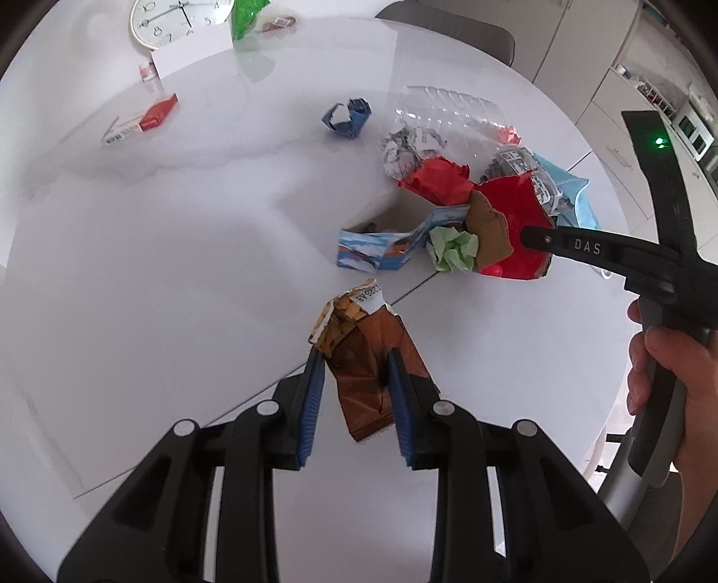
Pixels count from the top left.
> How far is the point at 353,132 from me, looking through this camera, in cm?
26.8 centimetres
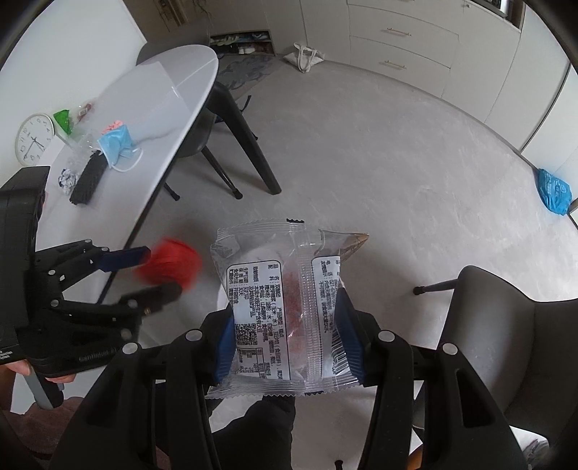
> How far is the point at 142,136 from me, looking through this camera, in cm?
32.7 centimetres
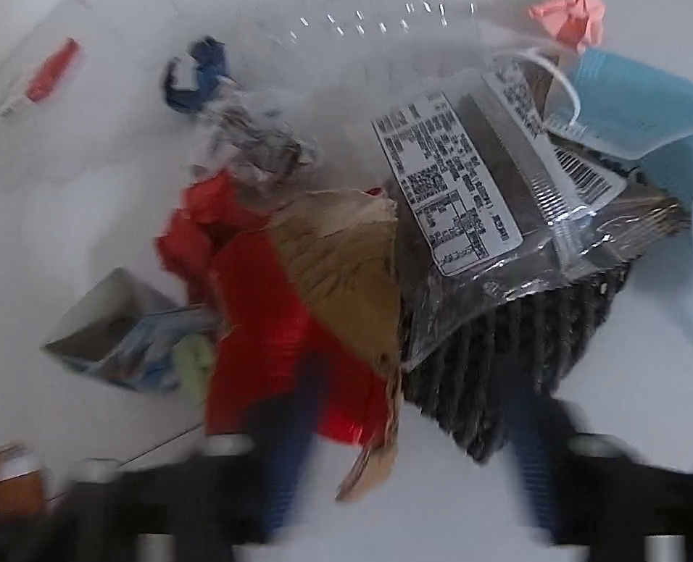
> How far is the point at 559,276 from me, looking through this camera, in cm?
12.2 centimetres
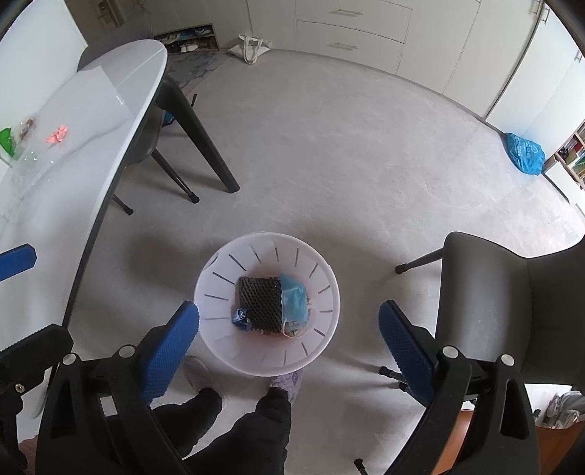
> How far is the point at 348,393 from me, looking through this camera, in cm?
75.0 centimetres
